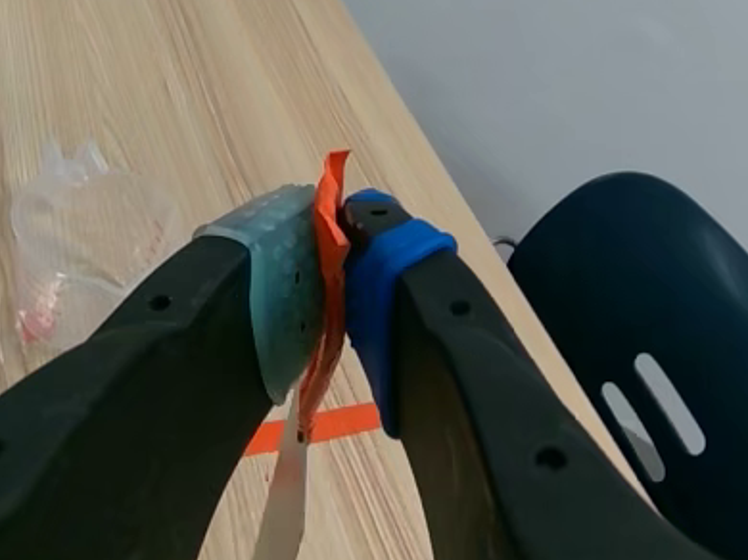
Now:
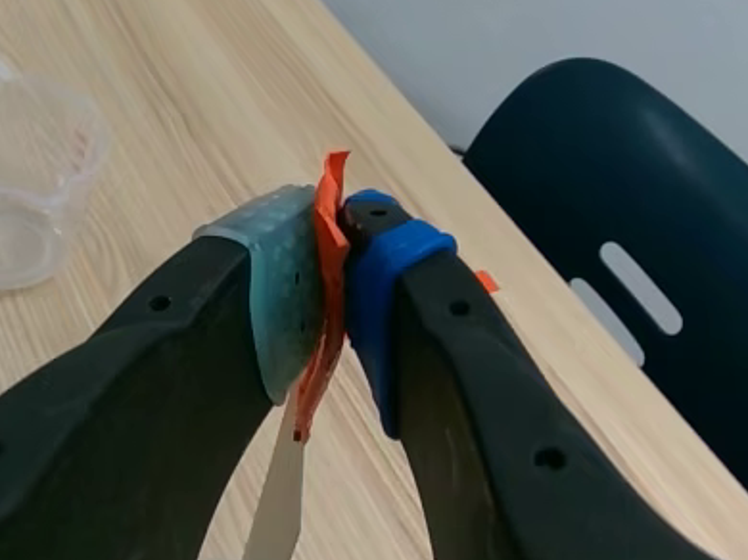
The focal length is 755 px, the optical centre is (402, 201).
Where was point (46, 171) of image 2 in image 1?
[127, 243]
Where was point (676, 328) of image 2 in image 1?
[699, 449]
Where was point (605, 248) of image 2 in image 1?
[639, 358]
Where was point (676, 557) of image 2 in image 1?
on the gripper
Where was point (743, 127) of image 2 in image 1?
out of view
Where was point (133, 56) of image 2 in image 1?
[217, 137]
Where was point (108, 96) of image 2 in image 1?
[190, 175]
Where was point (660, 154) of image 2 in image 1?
[702, 276]
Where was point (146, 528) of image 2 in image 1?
on the gripper
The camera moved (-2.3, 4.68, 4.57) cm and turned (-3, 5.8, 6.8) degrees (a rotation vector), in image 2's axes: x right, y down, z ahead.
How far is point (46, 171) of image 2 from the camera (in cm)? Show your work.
In image 1: (127, 243)
Lens distortion: small
Without the rotation = (127, 243) rotated by (3, -5.8, -6.8) degrees = (43, 243)
Parallax in y = 243 - 171 = 72 px
Pixels from centre = 243 - 201 = 42 px
Depth = (focal length · move down - pixels from centre · move ahead) / parallax = (755 · 4.68 - 42 · 4.57) / 72 = (3533.4 - 191.94) / 72 = 3341.46 / 72 = 46.4 cm
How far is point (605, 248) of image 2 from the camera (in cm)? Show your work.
In image 1: (639, 358)
Lens distortion: small
Without the rotation = (639, 358) rotated by (3, -5.8, -6.8) degrees = (570, 290)
Parallax in y = 290 - 248 = 42 px
Pixels from centre = 290 - 201 = 89 px
Depth = (focal length · move down - pixels from centre · move ahead) / parallax = (755 · 4.68 - 89 · 4.57) / 42 = (3533.4 - 406.73) / 42 = 3126.67 / 42 = 74.4 cm
